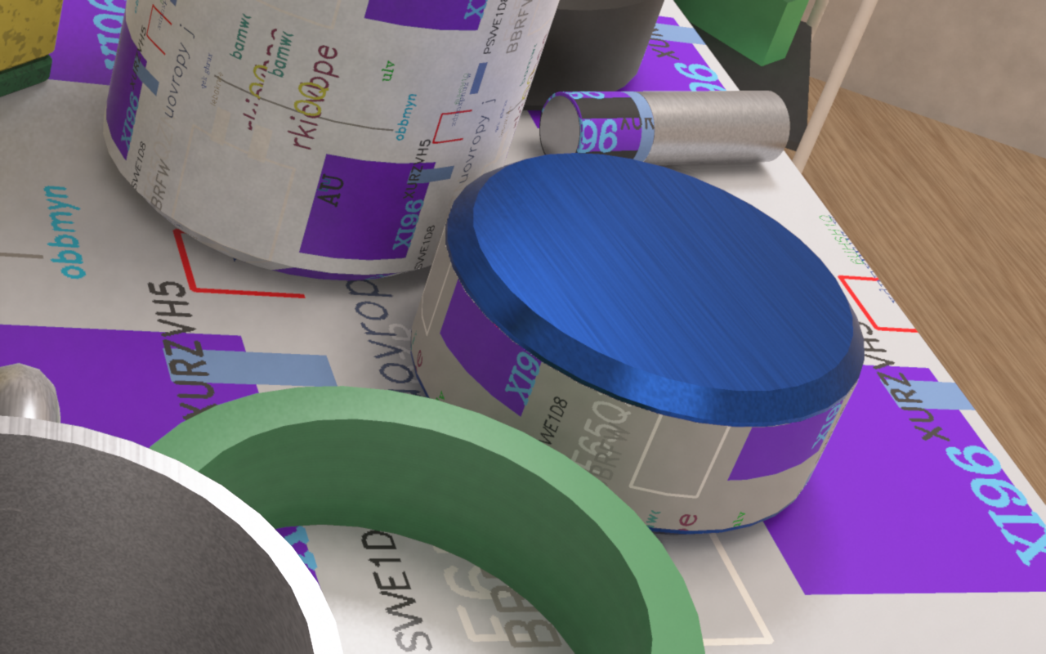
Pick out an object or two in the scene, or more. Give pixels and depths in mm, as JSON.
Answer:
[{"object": "battery", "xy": [668, 126], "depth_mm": 460}]

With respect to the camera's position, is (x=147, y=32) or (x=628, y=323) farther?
(x=147, y=32)

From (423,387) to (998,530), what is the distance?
0.12 metres

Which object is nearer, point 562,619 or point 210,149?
point 562,619

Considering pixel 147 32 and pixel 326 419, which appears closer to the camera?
pixel 326 419

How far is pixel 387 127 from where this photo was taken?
36.4cm

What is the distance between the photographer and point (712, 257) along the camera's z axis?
0.37m

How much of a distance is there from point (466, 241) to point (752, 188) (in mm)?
145

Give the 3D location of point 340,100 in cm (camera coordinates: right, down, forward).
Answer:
(-3.4, -4.3, 35.9)

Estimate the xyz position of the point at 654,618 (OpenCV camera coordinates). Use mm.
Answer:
(21, 46, 298)

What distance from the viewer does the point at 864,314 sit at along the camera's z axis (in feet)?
1.46

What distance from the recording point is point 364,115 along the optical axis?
36.1 centimetres

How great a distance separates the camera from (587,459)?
340mm

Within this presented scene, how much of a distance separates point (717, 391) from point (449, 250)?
0.06 m

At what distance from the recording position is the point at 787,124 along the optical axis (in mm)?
481

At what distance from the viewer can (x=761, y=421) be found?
0.34 metres

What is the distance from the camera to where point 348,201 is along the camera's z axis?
14.66 inches

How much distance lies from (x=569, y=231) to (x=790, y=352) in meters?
0.05
